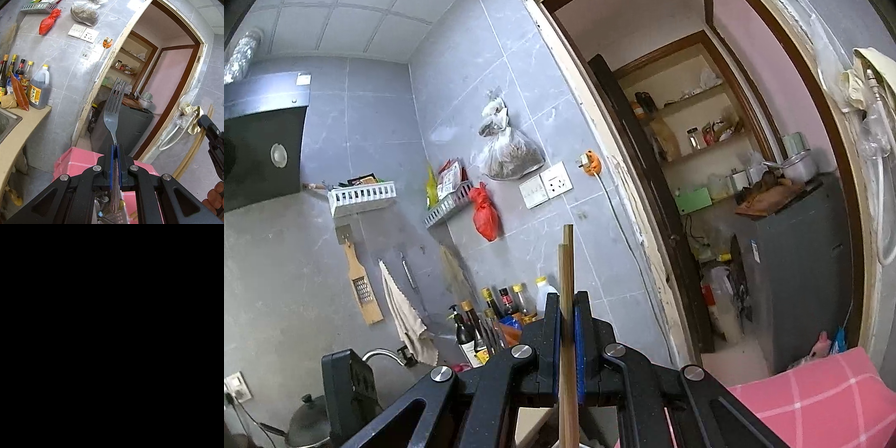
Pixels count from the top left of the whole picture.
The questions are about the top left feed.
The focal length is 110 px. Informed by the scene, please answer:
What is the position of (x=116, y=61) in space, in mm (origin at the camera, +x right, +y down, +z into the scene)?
(74, -940, 1836)

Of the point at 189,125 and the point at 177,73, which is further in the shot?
the point at 177,73

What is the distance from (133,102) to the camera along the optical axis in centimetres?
133.9

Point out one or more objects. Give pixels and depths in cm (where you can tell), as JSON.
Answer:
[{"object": "steel fork", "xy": [114, 103], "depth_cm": 13.7}, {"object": "chopsticks", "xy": [210, 110]}]

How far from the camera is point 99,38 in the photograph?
517 mm

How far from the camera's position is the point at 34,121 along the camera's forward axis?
41.5cm

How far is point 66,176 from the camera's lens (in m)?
0.06

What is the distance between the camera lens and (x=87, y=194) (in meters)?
0.05

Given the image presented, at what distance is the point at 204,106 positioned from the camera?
670 millimetres

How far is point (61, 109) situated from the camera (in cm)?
63.8

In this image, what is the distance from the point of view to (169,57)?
1.38 metres

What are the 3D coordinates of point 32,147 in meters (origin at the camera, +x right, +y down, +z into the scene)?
(-0.698, 0.293, 0.689)

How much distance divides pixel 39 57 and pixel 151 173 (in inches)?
35.94

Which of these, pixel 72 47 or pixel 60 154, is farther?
pixel 60 154

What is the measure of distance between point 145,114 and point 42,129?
110.0cm

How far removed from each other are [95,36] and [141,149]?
109.6 cm

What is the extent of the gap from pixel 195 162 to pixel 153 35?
2.16 metres

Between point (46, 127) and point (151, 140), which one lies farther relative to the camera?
point (151, 140)
